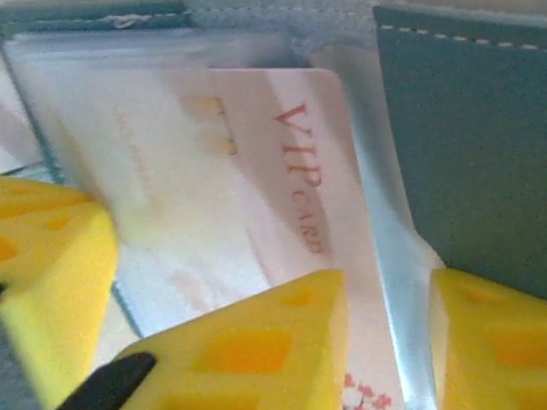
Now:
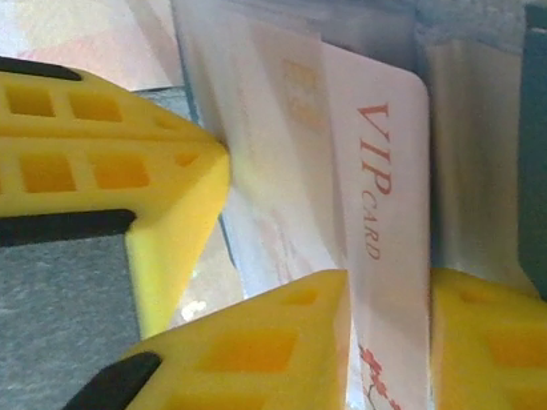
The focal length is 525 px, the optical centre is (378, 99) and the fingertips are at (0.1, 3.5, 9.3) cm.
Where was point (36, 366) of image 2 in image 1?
out of view
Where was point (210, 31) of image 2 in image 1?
[73, 91]
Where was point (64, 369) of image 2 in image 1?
out of view
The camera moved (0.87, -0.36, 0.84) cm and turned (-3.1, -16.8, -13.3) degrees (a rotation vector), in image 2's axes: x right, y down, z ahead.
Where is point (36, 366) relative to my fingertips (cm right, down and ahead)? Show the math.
Match in image 1: out of view, so can't triangulate
Depth ≈ 8.7 cm
Right of the camera = (x - centre x) * depth / focal length = (36 - 378) * 8.7 / 525 = -5.7 cm
Down from the camera = (y - centre y) * depth / focal length = (366 - 99) * 8.7 / 525 = 4.4 cm
Offset = (right, down, depth) - fingertips = (-5.7, 4.4, 8.7) - (0.1, 3.5, 9.3) = (-5.8, 0.9, -0.6) cm
Is that point where the fingertips would close? no
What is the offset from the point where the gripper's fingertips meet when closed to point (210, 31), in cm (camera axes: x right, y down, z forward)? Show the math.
Match in image 1: (73, 91)
Lens distortion: small
Corrected for the turn = (73, 91) rotated by (3.1, 16.8, 13.3) degrees = (263, 19)
Shift in x = 263 - 210 = 53 px
Pixels from centre = 263 - 378 = -115 px
Depth = (focal length * move right - pixels from centre * move ahead) / shift = (525 * 0.87 - (-115) * 0.84) / 53 = (456.75 - (-96.6)) / 53 = 553.35 / 53 = 10.4 cm
Right of the camera = (x - centre x) * depth / focal length = (210 - 378) * 10.4 / 525 = -3.3 cm
Down from the camera = (y - centre y) * depth / focal length = (31 - 99) * 10.4 / 525 = -1.3 cm
Offset = (right, down, depth) - fingertips = (-3.3, -1.3, 10.4) - (0.1, 3.5, 9.3) = (-3.4, -4.8, 1.1) cm
Is that point where the fingertips would close? no
